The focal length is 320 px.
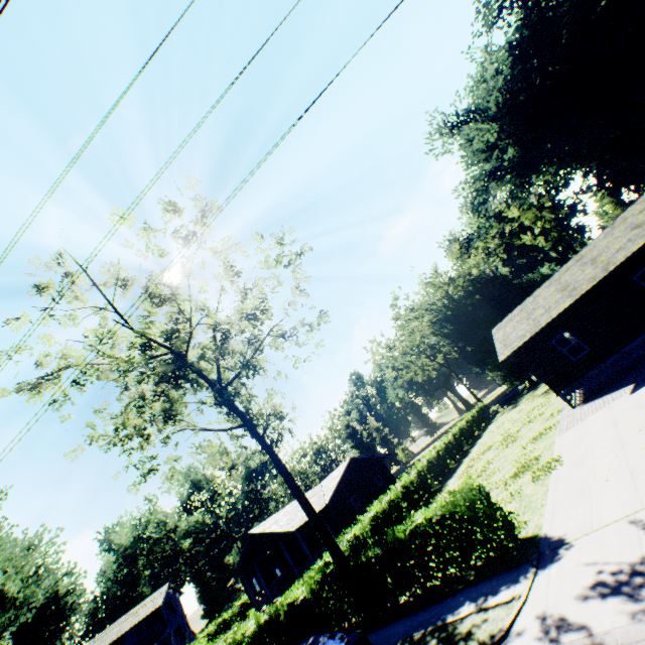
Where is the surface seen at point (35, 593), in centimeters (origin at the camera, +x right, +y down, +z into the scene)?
(-2187, 2064, 2459)

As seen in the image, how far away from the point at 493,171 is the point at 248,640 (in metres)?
48.4

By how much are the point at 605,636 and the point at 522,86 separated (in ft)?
159

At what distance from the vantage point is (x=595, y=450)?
38.8ft

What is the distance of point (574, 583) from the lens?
6.71m

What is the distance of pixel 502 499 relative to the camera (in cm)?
1416

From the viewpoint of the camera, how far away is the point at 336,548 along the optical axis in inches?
679

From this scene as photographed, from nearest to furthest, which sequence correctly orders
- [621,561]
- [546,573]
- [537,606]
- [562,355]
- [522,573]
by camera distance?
[621,561] < [537,606] < [546,573] < [522,573] < [562,355]

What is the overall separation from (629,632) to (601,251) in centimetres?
2089

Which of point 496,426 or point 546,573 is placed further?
point 496,426

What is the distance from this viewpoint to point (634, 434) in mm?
10758

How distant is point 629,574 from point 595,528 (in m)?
2.29

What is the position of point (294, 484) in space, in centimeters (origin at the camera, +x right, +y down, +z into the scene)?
(-161, 940, 1875)

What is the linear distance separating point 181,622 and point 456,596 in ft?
197

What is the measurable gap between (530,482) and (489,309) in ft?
118

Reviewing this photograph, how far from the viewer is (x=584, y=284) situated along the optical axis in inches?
712

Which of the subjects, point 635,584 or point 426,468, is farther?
point 426,468

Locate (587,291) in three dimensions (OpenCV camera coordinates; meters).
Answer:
(14.32, -1.66, 17.45)

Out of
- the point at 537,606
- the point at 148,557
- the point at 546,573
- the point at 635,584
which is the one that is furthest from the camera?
the point at 148,557

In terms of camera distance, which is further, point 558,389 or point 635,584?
point 558,389

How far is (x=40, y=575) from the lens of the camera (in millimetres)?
24016

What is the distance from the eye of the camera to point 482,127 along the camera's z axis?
36.9 meters

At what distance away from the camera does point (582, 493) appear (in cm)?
984
